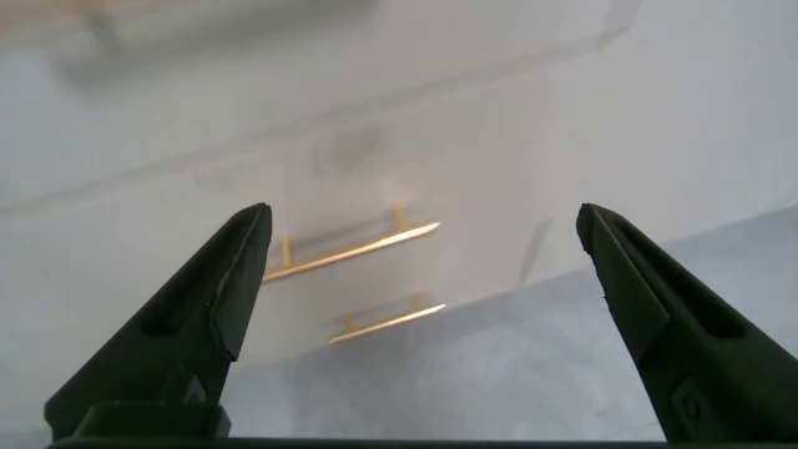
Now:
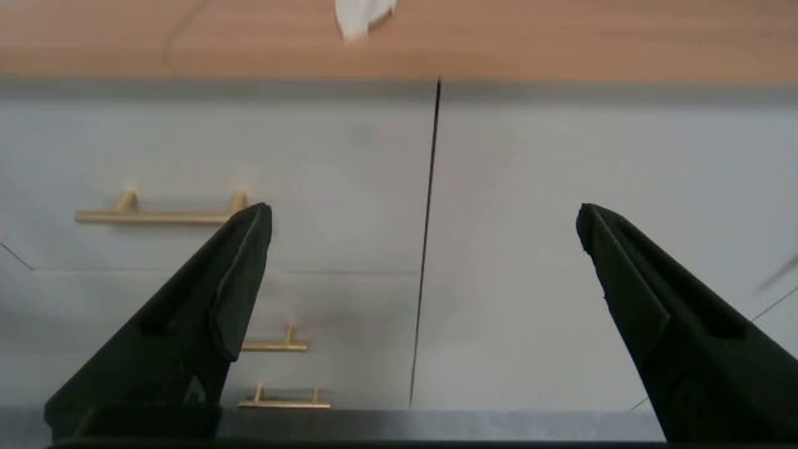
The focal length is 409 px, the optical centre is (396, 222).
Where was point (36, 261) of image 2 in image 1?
[47, 237]
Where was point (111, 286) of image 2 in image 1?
[161, 251]
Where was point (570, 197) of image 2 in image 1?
out of view
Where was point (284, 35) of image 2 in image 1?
out of view
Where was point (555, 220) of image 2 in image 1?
out of view
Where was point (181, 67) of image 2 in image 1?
out of view
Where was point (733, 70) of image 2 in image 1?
out of view
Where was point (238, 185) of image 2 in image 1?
out of view
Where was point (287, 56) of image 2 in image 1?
out of view
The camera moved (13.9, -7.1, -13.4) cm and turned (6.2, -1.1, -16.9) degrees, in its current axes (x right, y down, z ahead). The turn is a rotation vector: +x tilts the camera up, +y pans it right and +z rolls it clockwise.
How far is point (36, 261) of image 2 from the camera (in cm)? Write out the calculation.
Match in image 1: (47, 237)
Lens distortion: small
With the camera's turn undone = (47, 237) rotated by (-6.2, 1.1, 16.9) degrees = (66, 181)
Parallax in y = 181 − 261 = -80 px
Pixels from centre = 181 − 222 = -41 px
Depth = (focal length × move down − pixels from centre × move ahead) ÷ parallax = (409 × (-7.1) − (-41) × (-13.4)) ÷ (-80) = (-2903.9 − 549.4) ÷ (-80) = -3453.3 ÷ (-80) = 43.2 cm
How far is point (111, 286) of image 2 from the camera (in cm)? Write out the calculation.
Match in image 1: (161, 251)
Lens distortion: small
With the camera's turn undone = (161, 251) rotated by (-6.2, 1.1, 16.9) degrees = (166, 226)
Parallax in y = 226 − 286 = -60 px
Pixels from centre = 226 − 222 = 4 px
Depth = (focal length × move down − pixels from centre × move ahead) ÷ parallax = (409 × (-7.1) − 4 × (-13.4)) ÷ (-60) = (-2903.9 − (-53.6)) ÷ (-60) = -2850.3 ÷ (-60) = 47.5 cm
